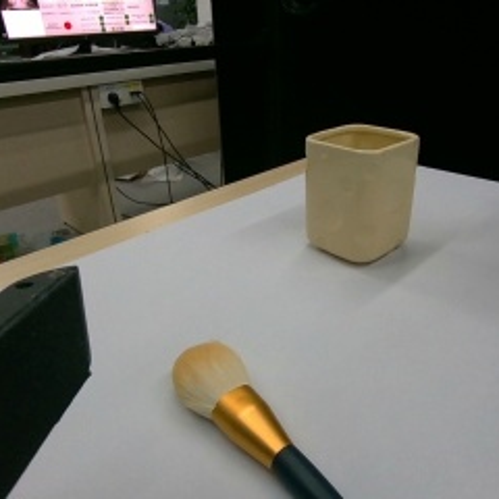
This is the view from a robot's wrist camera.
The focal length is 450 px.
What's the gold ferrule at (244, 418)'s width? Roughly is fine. Looks like 3 centimetres.
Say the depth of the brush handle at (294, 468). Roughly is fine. About 22 centimetres.
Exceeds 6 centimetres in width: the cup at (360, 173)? yes
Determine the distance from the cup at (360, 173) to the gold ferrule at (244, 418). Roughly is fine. Somewhere around 22 centimetres.
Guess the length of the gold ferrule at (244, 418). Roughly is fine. 4 centimetres end to end.
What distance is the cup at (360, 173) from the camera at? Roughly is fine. 38 centimetres.
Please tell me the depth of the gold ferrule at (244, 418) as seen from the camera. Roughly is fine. 24 centimetres or so.
